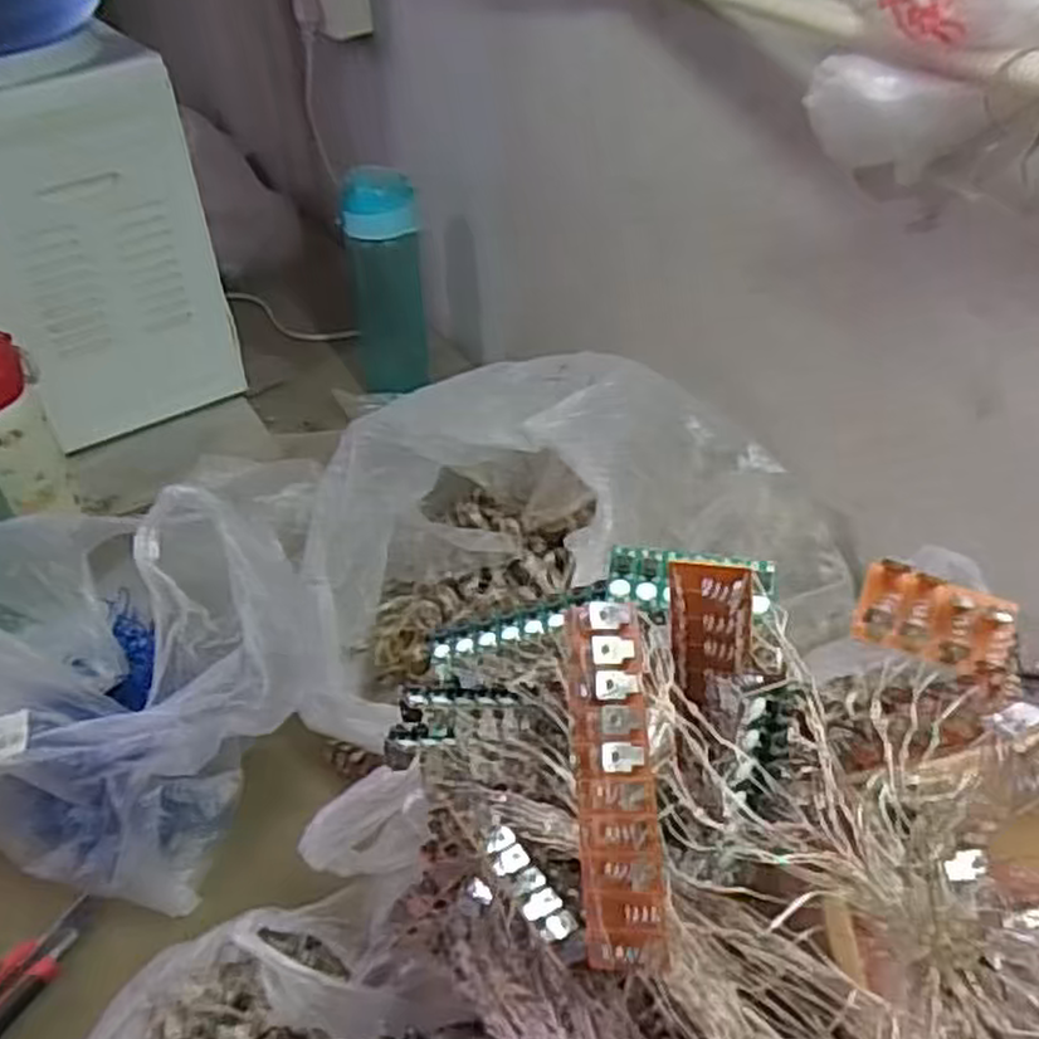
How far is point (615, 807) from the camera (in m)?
0.238
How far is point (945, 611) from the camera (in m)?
0.243
